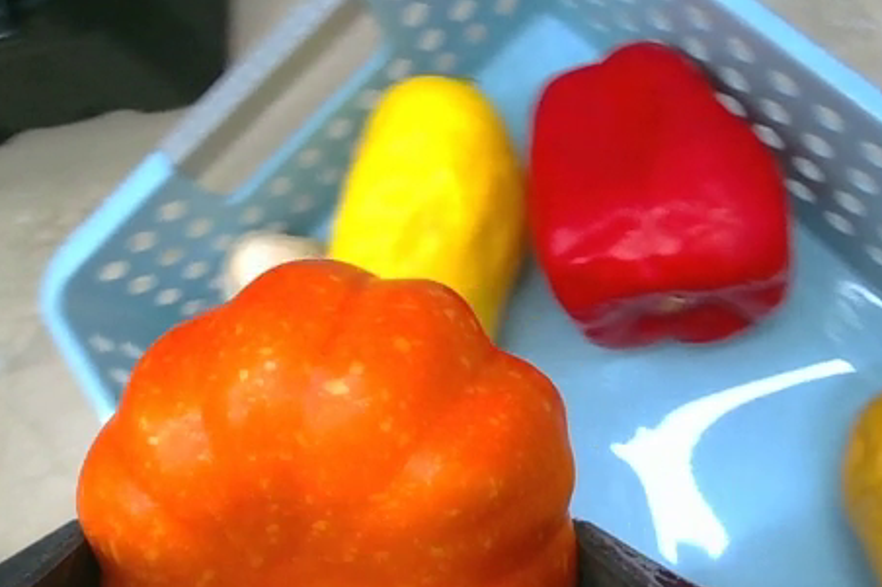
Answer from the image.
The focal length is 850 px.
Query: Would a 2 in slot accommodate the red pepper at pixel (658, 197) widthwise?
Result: Nope.
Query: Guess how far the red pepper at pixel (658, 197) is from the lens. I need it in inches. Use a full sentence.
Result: The red pepper at pixel (658, 197) lies at roughly 8.8 in from the camera.
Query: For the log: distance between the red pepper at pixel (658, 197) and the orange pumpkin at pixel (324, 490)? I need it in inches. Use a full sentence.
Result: The direct distance between the red pepper at pixel (658, 197) and the orange pumpkin at pixel (324, 490) works out to 6.0 in.
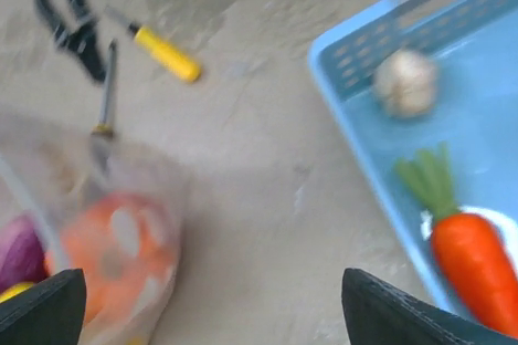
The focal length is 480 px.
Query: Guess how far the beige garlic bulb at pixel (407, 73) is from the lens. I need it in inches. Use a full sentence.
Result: The beige garlic bulb at pixel (407, 73) lies at roughly 13.1 in from the camera.
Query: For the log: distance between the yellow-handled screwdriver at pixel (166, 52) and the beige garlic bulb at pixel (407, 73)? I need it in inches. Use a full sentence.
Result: The direct distance between the yellow-handled screwdriver at pixel (166, 52) and the beige garlic bulb at pixel (407, 73) works out to 8.7 in.
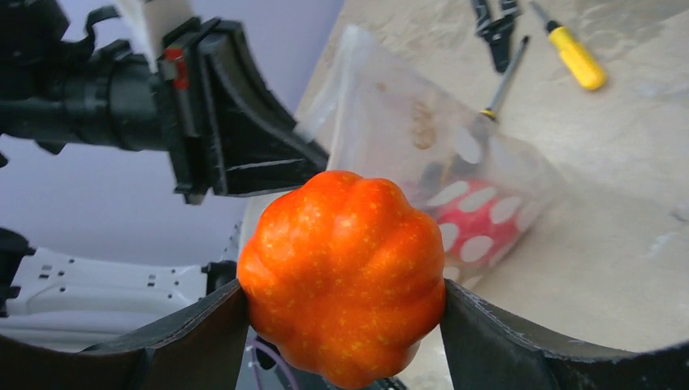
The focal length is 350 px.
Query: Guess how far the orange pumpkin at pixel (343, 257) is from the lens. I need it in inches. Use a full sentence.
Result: The orange pumpkin at pixel (343, 257) lies at roughly 4.4 in from the camera.
